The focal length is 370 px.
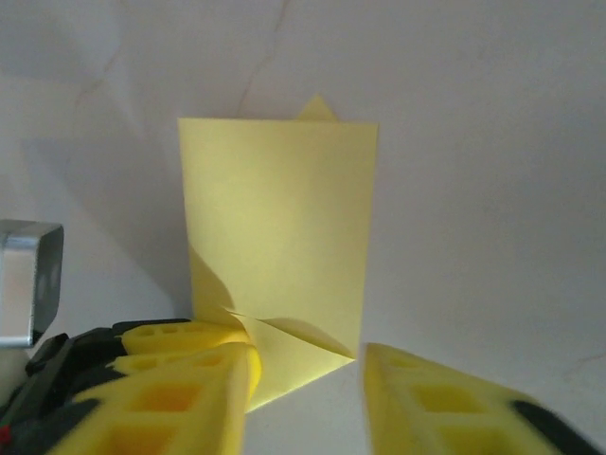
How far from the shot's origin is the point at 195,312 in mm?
215

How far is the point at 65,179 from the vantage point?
29.3cm

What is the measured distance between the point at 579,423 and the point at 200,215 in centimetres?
18.0

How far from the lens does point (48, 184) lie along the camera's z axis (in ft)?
1.03

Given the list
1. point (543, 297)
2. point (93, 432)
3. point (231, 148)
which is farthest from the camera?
point (231, 148)

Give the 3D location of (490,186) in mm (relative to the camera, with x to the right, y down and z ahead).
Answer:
(63, -14, 122)

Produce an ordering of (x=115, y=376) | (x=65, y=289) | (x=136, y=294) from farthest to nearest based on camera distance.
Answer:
(x=65, y=289)
(x=136, y=294)
(x=115, y=376)

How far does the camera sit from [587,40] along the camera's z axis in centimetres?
10.2

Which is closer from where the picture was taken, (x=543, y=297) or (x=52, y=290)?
(x=543, y=297)

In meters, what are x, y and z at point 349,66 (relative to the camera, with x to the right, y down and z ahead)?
(0.019, -0.062, 0.142)

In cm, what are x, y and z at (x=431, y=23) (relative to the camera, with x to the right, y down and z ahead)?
(4.3, -6.8, 12.3)

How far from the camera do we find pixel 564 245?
11.3cm

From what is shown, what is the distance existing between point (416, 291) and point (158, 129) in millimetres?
167

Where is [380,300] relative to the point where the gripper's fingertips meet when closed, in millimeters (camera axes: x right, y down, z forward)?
(31, -3, 60)

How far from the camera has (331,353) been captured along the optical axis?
17.3cm

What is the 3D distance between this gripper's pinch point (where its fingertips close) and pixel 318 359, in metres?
0.09

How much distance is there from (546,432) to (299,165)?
5.02 inches

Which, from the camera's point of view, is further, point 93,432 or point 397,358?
point 397,358

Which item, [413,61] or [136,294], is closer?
[413,61]

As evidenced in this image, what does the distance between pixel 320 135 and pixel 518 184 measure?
0.08 m

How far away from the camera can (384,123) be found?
138mm

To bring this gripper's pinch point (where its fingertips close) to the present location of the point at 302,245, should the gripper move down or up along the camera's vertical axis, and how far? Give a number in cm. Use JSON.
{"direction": "up", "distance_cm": 2.5}

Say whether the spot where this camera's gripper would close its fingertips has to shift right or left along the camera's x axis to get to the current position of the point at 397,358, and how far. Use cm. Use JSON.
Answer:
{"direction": "right", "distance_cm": 2.0}

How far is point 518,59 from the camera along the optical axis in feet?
0.36

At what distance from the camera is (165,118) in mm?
210

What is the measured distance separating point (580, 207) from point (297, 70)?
113 millimetres

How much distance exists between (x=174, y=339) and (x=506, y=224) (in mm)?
152
